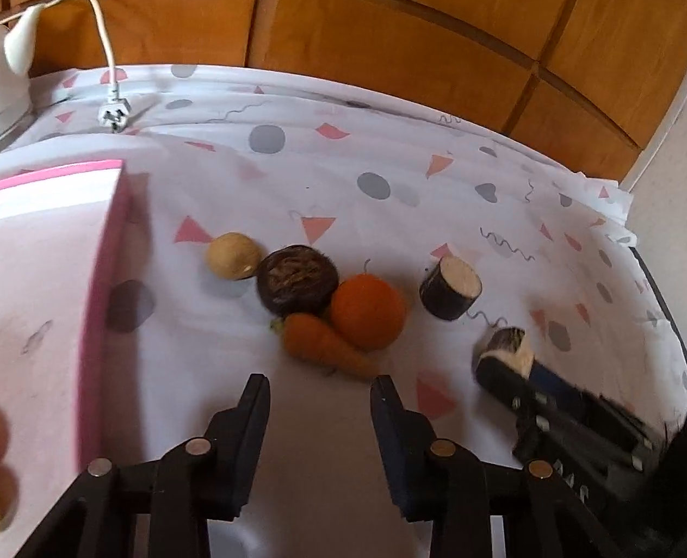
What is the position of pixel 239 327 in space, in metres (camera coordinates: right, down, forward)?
(-0.051, 0.024, 0.158)

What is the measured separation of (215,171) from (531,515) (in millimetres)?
255

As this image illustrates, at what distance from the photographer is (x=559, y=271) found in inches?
11.80

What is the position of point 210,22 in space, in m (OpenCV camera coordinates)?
(-0.147, -0.305, 0.282)

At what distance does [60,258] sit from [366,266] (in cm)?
19.3

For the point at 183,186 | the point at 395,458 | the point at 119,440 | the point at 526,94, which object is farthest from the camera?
the point at 526,94

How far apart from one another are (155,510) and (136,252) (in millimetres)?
154

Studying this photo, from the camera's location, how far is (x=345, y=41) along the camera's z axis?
13.11 inches

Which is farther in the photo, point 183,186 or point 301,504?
point 183,186

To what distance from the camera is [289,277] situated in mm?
164

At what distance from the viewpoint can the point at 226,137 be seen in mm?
250

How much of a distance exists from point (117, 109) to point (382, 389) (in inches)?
12.60

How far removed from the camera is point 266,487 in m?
0.11

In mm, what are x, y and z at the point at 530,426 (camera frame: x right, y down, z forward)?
(72, 55, 104)

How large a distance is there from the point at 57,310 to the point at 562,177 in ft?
2.12

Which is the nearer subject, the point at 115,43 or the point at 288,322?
the point at 288,322

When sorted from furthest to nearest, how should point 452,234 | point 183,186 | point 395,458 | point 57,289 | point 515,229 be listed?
point 515,229, point 452,234, point 183,186, point 57,289, point 395,458

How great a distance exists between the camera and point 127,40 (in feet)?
0.87

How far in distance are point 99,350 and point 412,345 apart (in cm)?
16.3

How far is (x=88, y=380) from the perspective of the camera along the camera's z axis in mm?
96

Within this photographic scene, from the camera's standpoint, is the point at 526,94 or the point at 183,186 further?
the point at 526,94

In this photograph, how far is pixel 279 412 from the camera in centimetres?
13.7

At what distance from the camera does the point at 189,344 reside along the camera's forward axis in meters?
0.14
